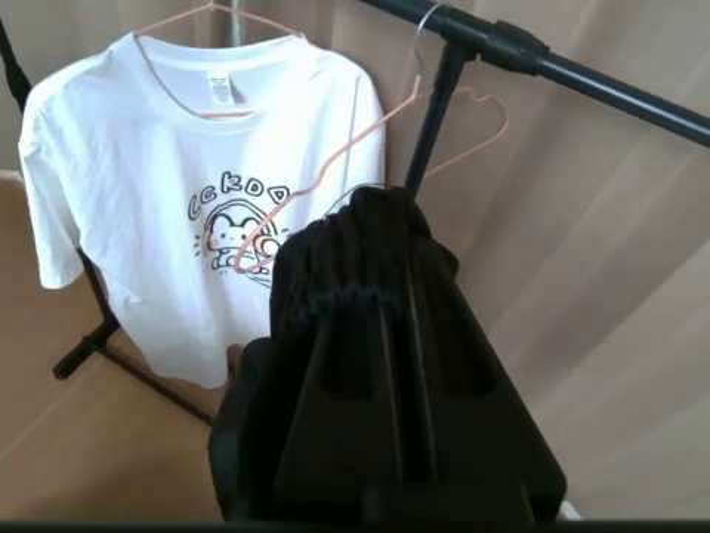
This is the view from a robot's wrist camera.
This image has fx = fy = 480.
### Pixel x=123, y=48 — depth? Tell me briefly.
The distance between the lens and pixel x=123, y=48 is 20.4 inches.

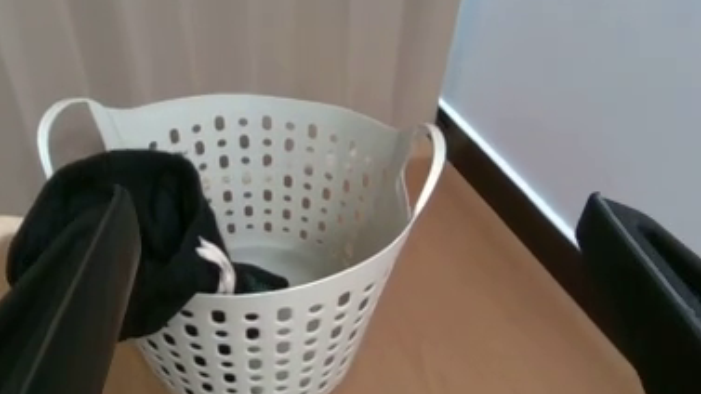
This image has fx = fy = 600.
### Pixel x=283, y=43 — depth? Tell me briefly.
The distance between the lens and pixel x=283, y=43 is 41.9 inches.

